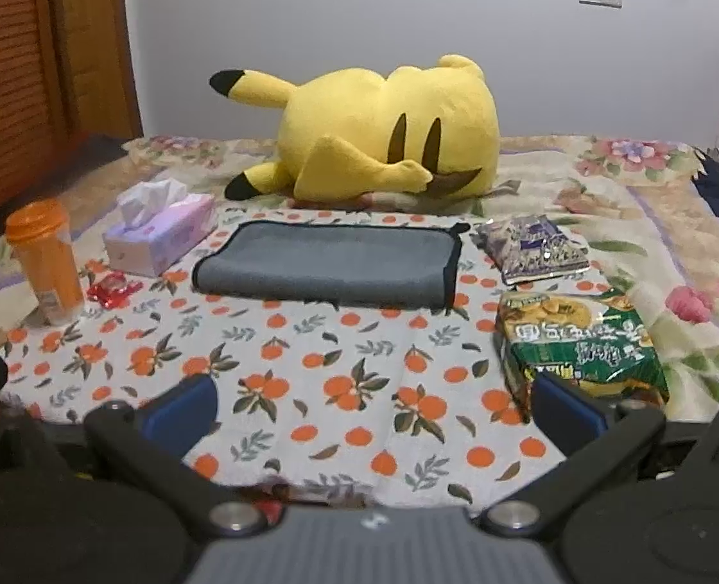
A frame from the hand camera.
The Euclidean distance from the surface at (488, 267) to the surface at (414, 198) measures 0.274 m.
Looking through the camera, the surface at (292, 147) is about 0.785 m away.
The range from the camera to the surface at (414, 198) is 0.802 m.
